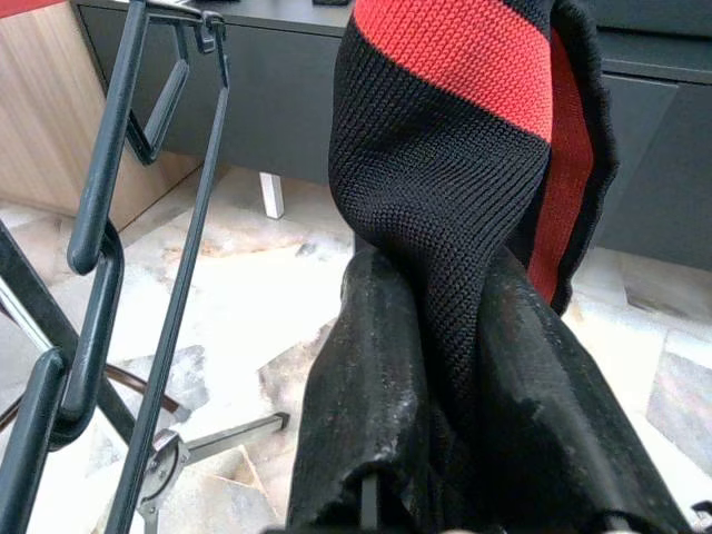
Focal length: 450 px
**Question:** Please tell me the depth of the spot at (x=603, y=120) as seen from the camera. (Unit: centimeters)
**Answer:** roughly 9.0 centimeters

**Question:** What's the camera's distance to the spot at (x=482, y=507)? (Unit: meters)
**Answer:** roughly 0.063 meters

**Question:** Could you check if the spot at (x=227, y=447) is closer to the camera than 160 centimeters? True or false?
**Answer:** true

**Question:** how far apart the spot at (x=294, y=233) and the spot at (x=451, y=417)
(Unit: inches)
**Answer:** roughly 45.9 inches

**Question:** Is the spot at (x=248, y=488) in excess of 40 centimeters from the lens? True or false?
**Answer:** true

